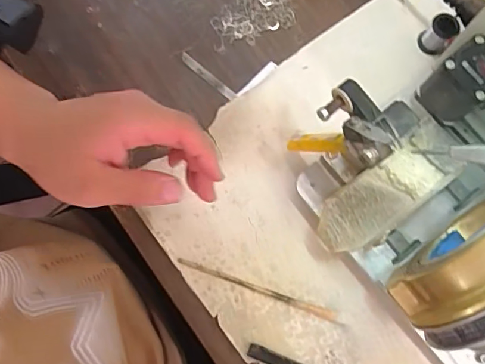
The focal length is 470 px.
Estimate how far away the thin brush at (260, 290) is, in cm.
41.9
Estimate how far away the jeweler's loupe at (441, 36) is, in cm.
45.0
